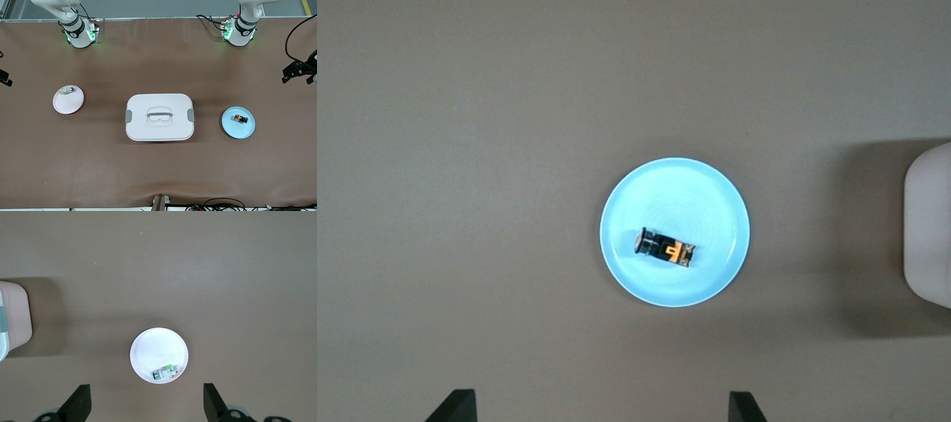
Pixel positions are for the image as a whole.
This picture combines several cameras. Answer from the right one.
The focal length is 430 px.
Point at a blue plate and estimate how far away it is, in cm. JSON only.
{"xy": [676, 232], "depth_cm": 54.9}
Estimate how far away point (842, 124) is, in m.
0.54
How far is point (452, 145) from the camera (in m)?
0.54
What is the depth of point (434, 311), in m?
0.56
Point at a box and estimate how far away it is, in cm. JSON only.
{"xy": [946, 232], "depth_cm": 45.4}
